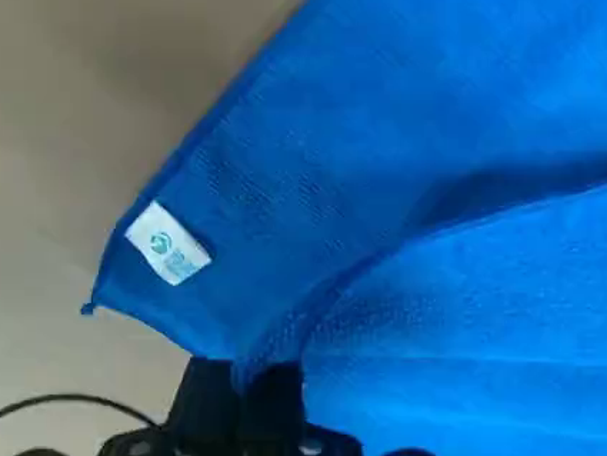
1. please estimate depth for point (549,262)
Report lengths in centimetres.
21.3 centimetres or so.
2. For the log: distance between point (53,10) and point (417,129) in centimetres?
About 13.5 centimetres, straight-line.
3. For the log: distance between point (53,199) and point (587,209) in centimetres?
Straight line: 20.9 centimetres.
